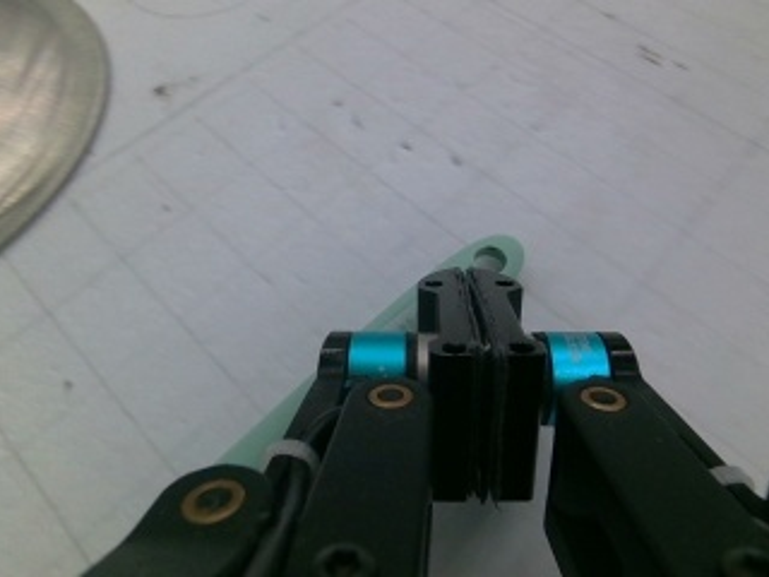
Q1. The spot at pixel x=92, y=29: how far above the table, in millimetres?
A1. 0 mm

